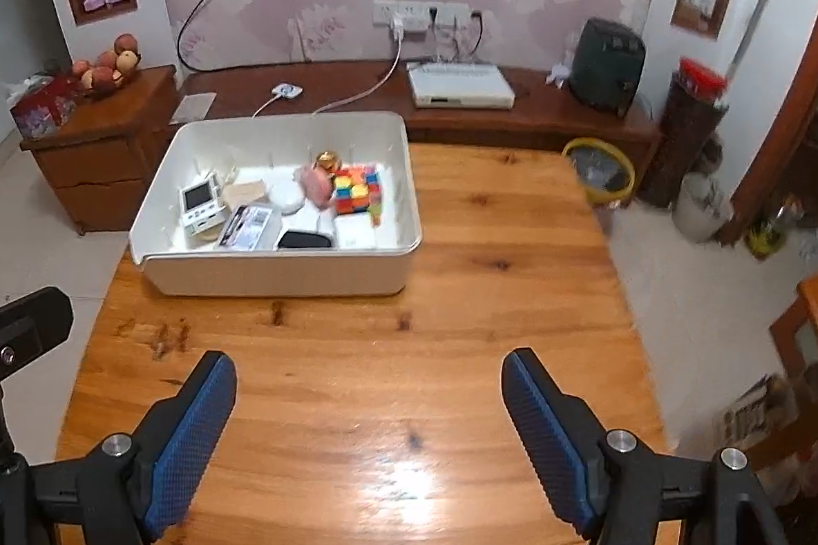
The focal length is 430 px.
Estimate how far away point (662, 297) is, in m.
1.20
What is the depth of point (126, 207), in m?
1.29
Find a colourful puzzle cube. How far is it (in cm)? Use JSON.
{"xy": [358, 192], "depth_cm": 49.2}
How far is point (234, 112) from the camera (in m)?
1.23
